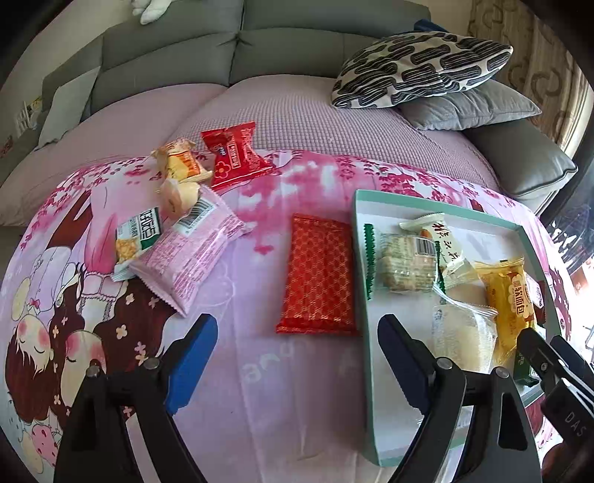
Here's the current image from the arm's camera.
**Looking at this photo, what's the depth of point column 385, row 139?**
33 cm

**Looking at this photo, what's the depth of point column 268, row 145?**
32 cm

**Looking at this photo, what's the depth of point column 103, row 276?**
17 cm

